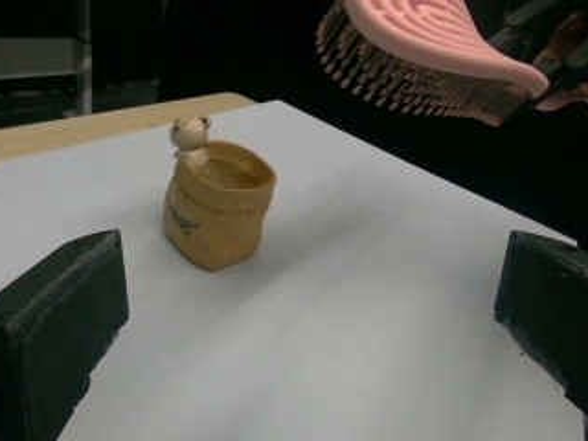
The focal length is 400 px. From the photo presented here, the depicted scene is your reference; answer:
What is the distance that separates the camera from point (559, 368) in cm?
7.8

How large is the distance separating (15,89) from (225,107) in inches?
69.39

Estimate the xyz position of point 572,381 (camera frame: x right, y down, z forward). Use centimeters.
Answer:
(5.1, 3.0, 7.5)

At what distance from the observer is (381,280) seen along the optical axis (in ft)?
1.203

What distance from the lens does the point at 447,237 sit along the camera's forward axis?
1.525ft

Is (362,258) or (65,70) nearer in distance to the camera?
(362,258)

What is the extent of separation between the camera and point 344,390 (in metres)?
0.261

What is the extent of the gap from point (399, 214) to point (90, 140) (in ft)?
1.232

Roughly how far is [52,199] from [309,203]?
0.249 m

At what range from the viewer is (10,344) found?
0.173ft

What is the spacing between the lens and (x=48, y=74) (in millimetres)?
1584

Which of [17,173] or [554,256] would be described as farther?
[17,173]

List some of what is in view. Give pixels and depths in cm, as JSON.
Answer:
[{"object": "pot", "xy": [217, 214], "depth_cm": 28.2}, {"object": "brush", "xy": [429, 56], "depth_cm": 14.2}]

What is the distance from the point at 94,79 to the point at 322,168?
205.0cm

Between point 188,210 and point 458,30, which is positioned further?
point 188,210

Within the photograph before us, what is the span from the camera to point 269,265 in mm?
338

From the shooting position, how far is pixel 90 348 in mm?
75

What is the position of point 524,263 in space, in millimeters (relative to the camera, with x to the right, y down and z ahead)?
(48, 9, 86)
